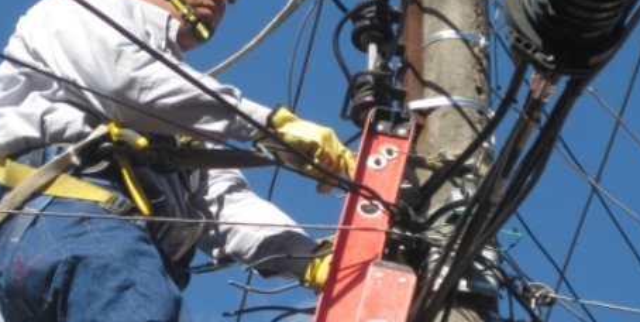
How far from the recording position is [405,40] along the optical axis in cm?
601

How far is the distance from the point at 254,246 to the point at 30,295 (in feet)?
3.18

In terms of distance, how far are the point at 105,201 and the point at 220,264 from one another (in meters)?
0.71

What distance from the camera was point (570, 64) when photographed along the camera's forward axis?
451 centimetres

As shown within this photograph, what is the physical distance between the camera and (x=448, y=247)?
5.10 metres

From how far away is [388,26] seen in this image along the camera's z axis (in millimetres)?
6004

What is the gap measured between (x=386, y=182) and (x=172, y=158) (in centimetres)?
66

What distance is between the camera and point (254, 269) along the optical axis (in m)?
5.85

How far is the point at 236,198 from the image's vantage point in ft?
20.0

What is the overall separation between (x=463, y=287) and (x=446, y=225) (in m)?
0.26

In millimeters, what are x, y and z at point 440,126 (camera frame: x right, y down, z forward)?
(367, -105, 5726)

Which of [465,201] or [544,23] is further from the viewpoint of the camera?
[465,201]

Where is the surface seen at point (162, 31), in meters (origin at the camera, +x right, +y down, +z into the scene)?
(-0.49, -0.40, 5.85)

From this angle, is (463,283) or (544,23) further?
(463,283)

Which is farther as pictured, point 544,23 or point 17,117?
point 17,117

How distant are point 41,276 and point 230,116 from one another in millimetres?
749

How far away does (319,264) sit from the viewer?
223 inches

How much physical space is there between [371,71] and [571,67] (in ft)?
4.21

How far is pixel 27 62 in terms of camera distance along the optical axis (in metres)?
5.42

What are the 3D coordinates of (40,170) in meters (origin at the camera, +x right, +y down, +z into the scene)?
(-0.79, 0.03, 5.29)

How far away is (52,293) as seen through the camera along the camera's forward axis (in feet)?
16.5
